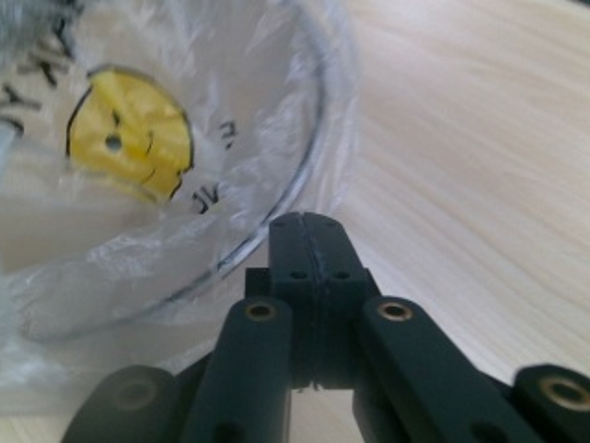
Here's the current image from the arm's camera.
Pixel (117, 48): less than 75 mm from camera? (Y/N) N.
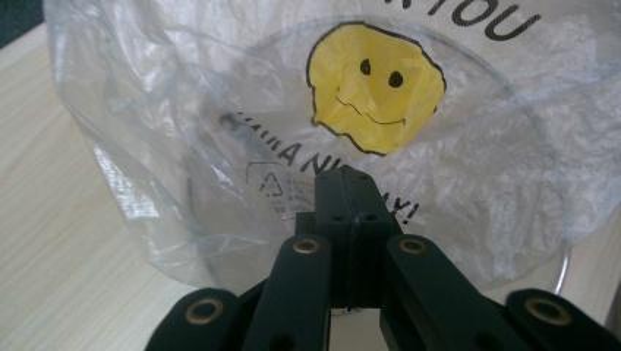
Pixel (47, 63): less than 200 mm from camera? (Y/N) N.
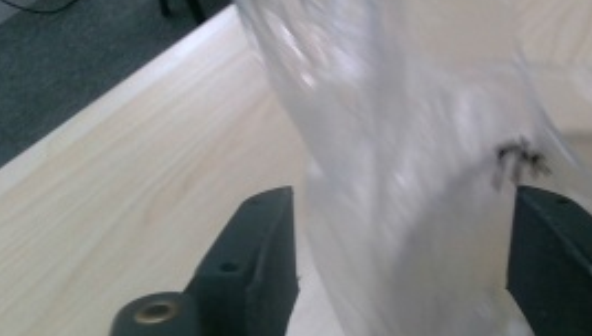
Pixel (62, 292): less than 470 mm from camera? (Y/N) Y.
